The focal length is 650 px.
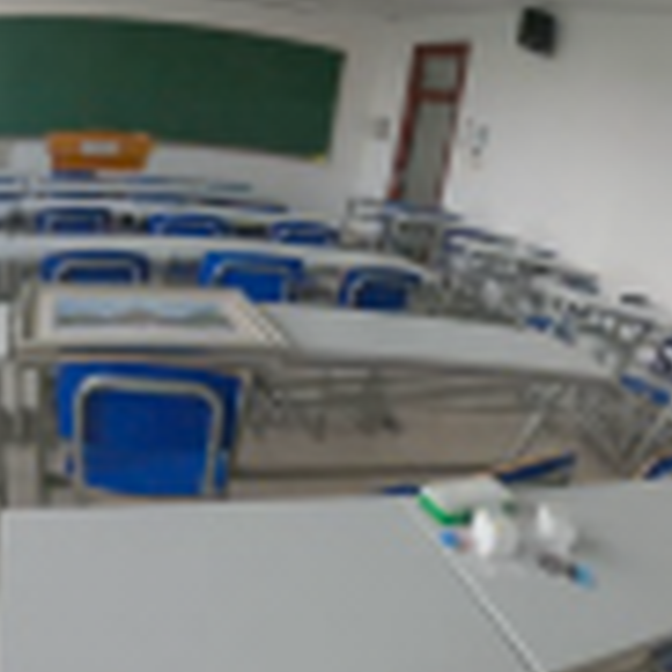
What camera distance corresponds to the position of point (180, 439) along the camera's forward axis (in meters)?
1.315

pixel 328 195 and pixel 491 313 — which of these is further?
pixel 328 195

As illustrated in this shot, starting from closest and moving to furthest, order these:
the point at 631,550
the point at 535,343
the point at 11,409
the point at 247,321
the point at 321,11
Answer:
the point at 631,550
the point at 247,321
the point at 535,343
the point at 11,409
the point at 321,11

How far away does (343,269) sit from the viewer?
8.658 ft

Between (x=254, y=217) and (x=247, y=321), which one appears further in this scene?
(x=254, y=217)

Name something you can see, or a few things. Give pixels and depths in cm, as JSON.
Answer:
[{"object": "green chalkboard", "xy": [92, 84], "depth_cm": 651.4}]

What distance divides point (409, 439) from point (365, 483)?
1.834ft

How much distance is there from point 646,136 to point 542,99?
128.6 centimetres

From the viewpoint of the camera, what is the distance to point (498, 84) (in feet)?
19.638

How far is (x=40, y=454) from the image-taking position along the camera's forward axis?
1954 millimetres

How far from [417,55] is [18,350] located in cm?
712.4

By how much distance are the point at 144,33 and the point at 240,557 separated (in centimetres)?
721.1

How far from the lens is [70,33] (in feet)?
20.245

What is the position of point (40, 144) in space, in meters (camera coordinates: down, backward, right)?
(-2.262, -6.343, -3.084)

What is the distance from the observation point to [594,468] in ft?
11.080

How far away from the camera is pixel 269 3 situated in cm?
706.7

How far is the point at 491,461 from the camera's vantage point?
3033mm

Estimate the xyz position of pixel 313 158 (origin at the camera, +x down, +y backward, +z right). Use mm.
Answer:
(-2283, -8042, -235)
